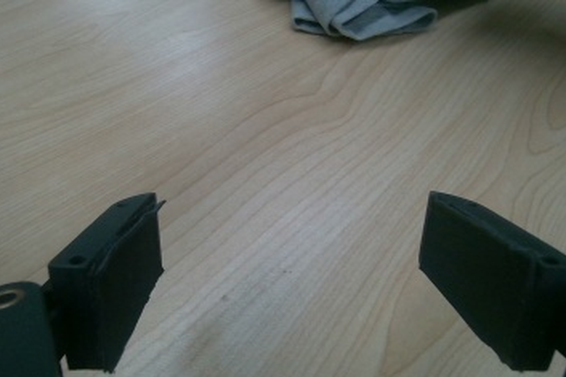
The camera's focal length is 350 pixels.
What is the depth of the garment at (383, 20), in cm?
25.1
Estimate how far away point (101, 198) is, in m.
0.174
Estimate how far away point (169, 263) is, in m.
0.155
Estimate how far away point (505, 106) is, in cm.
21.6
